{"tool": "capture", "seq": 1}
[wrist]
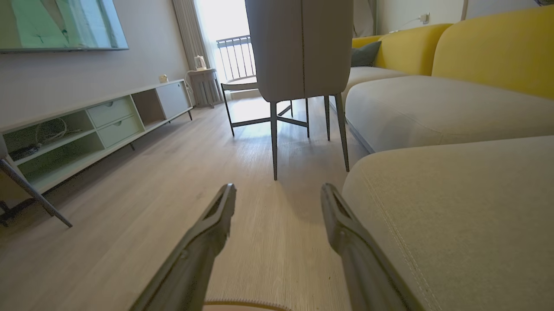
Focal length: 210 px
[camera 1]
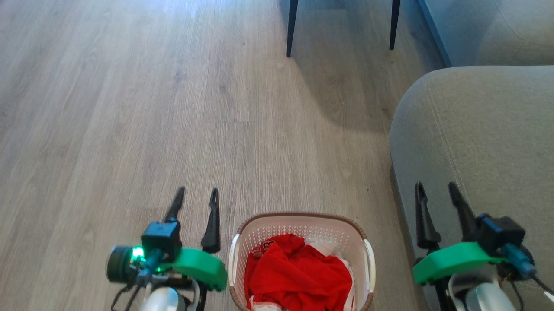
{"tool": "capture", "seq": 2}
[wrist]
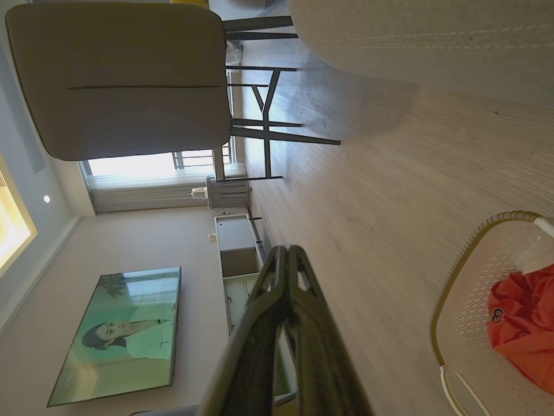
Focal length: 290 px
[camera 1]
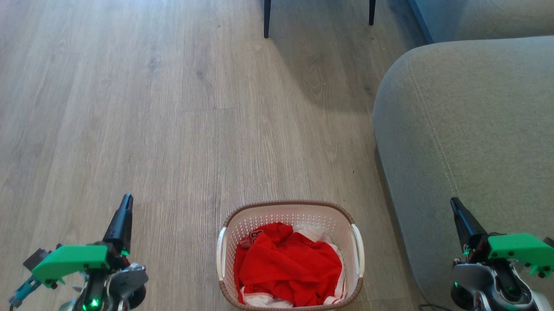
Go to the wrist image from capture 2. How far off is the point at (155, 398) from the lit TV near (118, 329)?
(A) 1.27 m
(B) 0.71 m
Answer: (B) 0.71 m
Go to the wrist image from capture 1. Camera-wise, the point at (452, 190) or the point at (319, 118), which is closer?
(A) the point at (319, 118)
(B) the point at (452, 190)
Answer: (B) the point at (452, 190)
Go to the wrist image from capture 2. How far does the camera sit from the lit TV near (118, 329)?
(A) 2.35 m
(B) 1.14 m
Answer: (A) 2.35 m
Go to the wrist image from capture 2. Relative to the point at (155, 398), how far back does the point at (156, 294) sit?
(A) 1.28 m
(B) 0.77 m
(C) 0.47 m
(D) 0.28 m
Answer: (B) 0.77 m
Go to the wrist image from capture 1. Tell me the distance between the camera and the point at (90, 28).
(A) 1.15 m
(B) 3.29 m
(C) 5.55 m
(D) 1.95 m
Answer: (D) 1.95 m
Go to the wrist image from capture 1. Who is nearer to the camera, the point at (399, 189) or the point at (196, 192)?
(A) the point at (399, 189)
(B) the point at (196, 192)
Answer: (A) the point at (399, 189)
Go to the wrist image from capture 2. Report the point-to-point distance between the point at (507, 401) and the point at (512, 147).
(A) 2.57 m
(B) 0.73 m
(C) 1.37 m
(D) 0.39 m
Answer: (D) 0.39 m
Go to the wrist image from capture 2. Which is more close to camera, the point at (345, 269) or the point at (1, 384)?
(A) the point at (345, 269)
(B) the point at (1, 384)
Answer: (A) the point at (345, 269)
